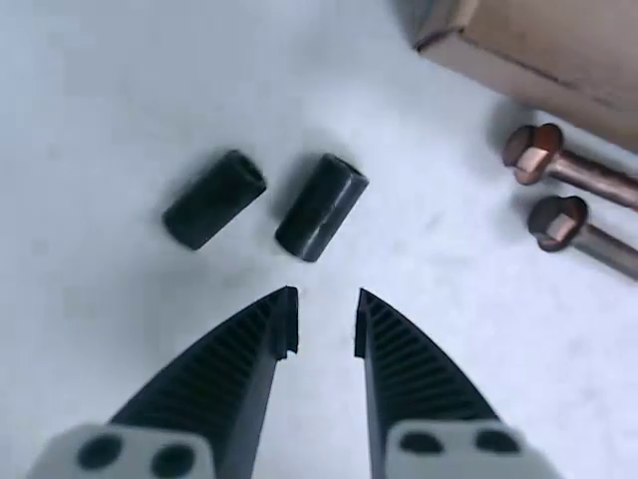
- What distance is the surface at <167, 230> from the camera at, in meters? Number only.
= 0.158
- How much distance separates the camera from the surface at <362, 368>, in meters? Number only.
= 0.187
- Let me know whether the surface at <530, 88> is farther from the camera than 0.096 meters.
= Yes
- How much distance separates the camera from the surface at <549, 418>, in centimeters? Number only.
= 18.9
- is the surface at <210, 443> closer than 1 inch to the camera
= No
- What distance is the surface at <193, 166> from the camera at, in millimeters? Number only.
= 164
